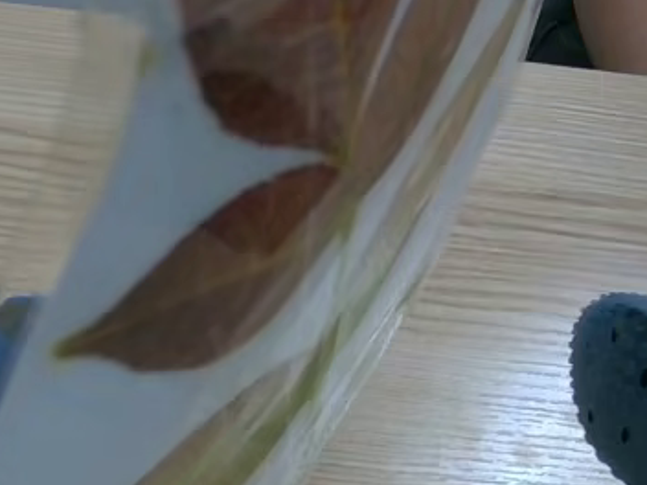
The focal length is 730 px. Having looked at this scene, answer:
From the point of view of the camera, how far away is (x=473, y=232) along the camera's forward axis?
272 millimetres

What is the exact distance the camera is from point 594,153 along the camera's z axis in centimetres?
30.5

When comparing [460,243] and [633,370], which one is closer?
[633,370]

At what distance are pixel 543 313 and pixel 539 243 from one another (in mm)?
31

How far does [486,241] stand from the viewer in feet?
0.887

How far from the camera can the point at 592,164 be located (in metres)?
0.301

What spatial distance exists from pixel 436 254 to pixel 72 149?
0.140 metres

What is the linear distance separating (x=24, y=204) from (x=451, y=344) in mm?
156

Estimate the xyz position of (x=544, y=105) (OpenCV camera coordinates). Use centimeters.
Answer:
(9.4, -5.8, 32.1)

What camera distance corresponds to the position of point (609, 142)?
31.0cm

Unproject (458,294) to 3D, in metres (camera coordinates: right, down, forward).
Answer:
(0.046, 0.019, 0.254)

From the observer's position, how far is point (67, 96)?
0.290 m

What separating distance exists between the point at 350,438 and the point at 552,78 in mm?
199

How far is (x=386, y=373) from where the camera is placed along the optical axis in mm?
232

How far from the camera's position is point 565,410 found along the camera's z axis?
0.758ft

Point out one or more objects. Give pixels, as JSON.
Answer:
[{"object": "glossy leaf card", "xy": [228, 320]}]
